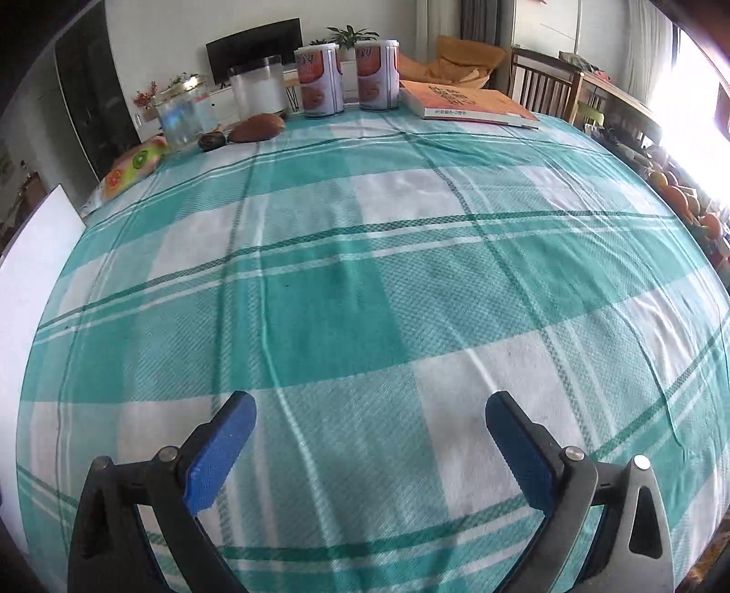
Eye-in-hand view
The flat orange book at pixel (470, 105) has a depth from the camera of 31.0 cm.
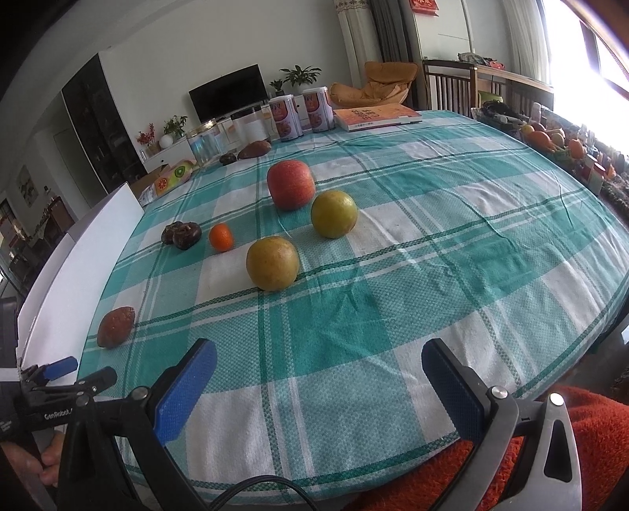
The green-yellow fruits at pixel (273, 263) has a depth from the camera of 20.1 cm.
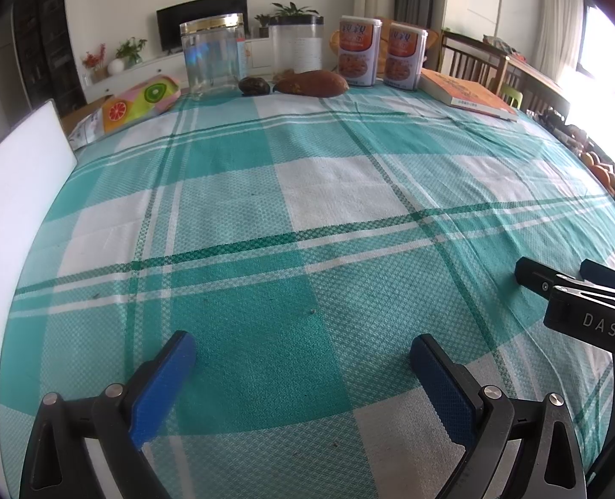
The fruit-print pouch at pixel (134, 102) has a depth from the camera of 26.3 cm.
